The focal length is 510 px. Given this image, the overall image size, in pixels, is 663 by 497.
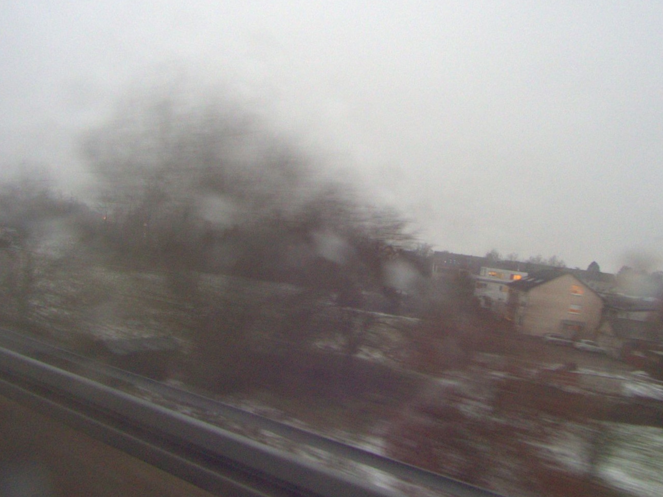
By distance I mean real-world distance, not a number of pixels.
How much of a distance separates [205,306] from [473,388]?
652 cm

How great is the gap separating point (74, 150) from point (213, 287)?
15.4ft

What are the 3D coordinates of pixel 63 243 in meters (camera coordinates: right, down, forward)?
(-12.42, -0.20, 23.78)

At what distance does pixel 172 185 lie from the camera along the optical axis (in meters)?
10.5

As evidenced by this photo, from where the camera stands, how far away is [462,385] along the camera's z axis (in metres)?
12.7

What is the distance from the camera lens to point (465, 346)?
12097mm

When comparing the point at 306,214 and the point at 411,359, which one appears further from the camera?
the point at 411,359

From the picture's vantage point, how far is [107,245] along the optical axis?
34.2 feet

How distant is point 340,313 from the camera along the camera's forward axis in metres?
12.4

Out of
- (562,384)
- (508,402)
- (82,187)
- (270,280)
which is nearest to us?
(270,280)

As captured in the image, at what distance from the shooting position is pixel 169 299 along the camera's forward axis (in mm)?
9957

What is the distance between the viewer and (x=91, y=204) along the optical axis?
443 inches

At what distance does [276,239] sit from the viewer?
36.5ft

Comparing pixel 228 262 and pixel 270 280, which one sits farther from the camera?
pixel 228 262

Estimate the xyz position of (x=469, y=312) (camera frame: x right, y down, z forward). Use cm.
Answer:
(319, 142, 1160)

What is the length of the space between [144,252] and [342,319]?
16.0 ft

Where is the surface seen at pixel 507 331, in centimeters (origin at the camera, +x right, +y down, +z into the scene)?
(412, 188, 1168)

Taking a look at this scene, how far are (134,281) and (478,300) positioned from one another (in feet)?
23.6

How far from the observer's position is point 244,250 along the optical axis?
32.8ft

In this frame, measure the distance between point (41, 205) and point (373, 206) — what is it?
1779 centimetres

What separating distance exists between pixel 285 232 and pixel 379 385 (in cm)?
2908

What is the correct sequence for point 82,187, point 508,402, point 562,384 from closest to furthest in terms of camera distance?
point 82,187, point 562,384, point 508,402

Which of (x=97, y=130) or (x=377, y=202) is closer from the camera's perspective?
(x=97, y=130)
